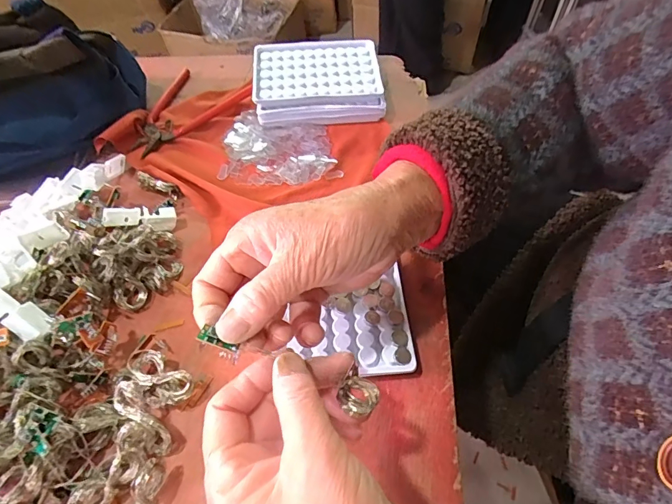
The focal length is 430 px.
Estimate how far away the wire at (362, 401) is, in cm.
21.0
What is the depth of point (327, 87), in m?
0.432
